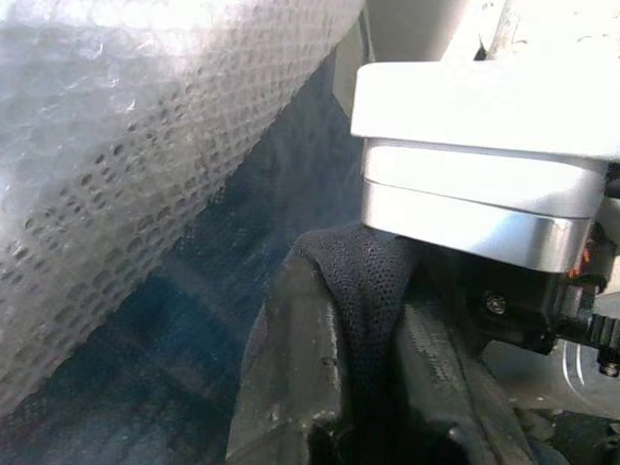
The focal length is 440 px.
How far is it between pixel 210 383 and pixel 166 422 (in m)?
0.029

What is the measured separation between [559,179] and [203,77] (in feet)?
0.411

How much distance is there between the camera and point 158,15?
0.122m

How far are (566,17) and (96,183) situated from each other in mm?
132

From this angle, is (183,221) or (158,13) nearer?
(158,13)

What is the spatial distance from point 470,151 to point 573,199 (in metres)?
0.016

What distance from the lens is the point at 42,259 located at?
0.408 feet

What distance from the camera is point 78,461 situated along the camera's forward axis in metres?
0.184

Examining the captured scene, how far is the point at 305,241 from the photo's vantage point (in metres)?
0.080

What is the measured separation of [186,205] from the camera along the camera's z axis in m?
0.178

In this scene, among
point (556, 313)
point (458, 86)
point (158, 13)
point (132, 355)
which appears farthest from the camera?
point (132, 355)

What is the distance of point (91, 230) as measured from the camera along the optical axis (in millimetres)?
136

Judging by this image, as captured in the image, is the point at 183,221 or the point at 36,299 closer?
the point at 36,299

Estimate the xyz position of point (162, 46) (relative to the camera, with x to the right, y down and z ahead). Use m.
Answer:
(-0.044, -0.055, 0.127)

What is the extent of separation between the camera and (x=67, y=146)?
11.3 centimetres

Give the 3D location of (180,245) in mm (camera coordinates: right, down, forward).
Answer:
(-57, 6, 189)

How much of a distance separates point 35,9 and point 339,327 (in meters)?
0.095

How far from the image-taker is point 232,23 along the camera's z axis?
154 mm

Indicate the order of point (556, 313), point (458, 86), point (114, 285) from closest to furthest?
point (458, 86), point (556, 313), point (114, 285)

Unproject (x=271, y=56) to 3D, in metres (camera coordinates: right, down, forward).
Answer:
(-0.017, -0.077, 0.190)

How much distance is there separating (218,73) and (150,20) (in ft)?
0.130

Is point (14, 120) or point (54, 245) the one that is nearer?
point (14, 120)

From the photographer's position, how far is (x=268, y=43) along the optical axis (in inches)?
7.17
